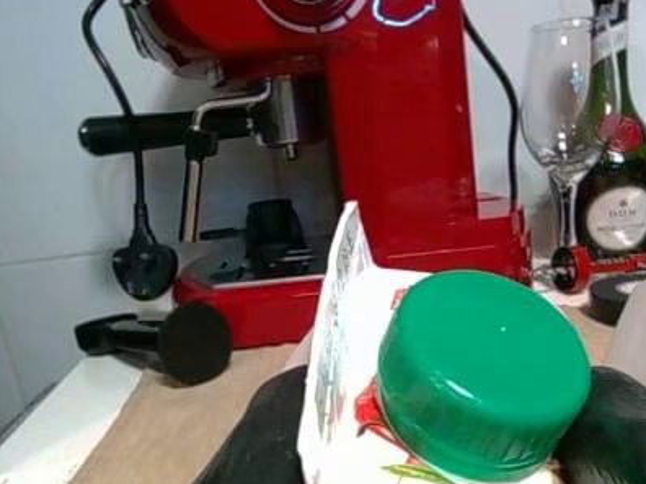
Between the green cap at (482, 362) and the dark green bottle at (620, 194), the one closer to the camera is the green cap.
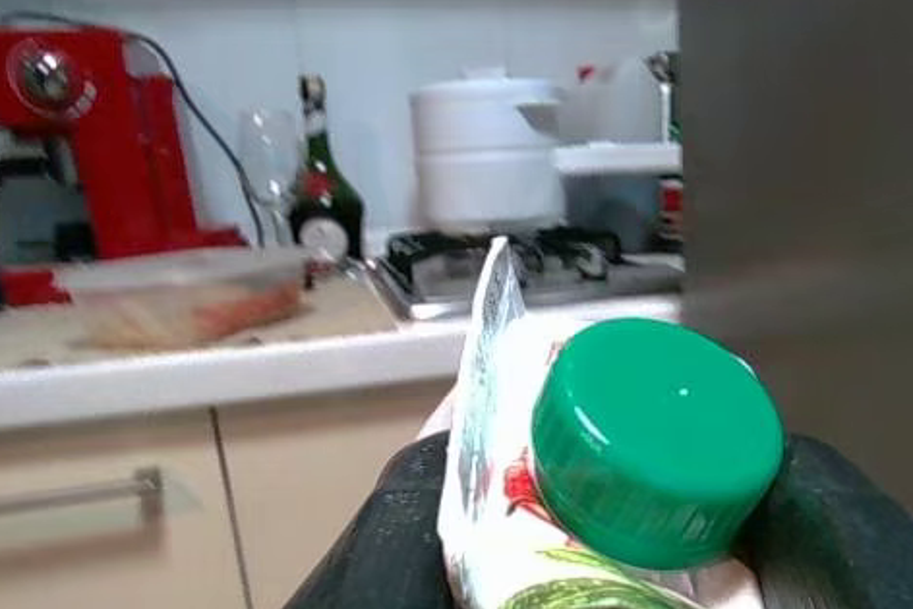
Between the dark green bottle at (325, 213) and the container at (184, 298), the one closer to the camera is the container.
